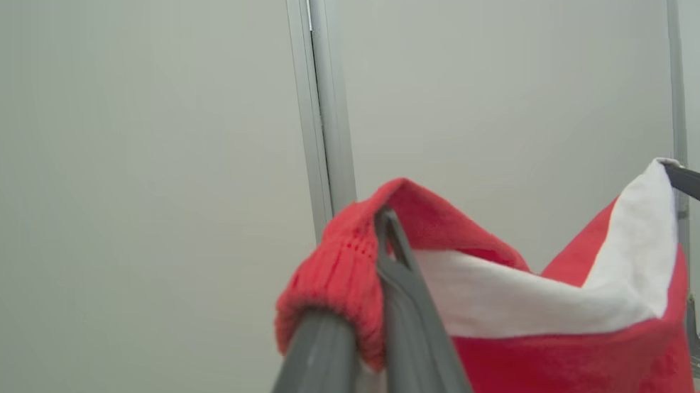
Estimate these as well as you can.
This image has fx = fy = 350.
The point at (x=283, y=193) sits 46.0 centimeters from the camera.
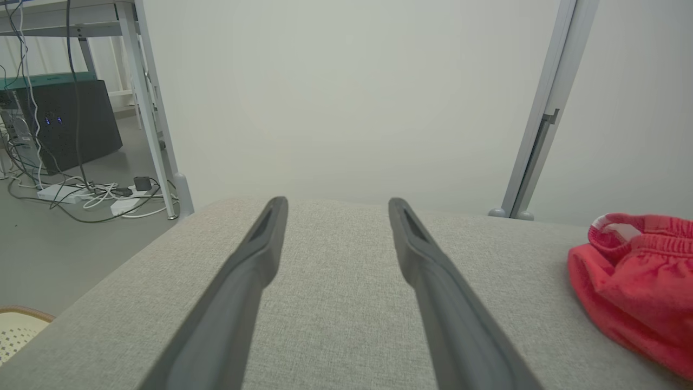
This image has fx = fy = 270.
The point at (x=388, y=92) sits 64.7 centimeters from the camera.
